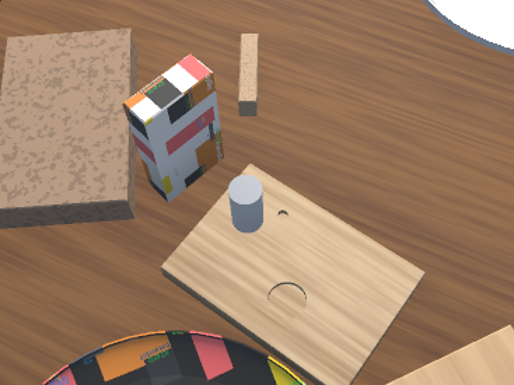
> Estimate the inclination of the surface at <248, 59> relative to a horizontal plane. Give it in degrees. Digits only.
0
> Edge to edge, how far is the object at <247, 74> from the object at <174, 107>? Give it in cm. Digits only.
2.8
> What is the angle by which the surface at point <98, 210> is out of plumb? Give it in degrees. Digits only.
0
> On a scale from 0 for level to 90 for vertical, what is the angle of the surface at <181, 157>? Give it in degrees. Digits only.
90
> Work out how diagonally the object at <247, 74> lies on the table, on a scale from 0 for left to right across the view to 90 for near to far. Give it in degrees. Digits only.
89
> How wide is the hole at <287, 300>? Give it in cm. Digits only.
2.1
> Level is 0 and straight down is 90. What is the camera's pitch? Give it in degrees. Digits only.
61
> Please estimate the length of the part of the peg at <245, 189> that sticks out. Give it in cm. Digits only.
3.4
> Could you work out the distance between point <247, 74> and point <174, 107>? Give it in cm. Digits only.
9.9
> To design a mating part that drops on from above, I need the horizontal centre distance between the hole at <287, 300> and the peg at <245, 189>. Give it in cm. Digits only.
5.3
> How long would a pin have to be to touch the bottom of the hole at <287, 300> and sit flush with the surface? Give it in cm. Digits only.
0.3
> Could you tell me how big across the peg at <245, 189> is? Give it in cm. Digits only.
1.8
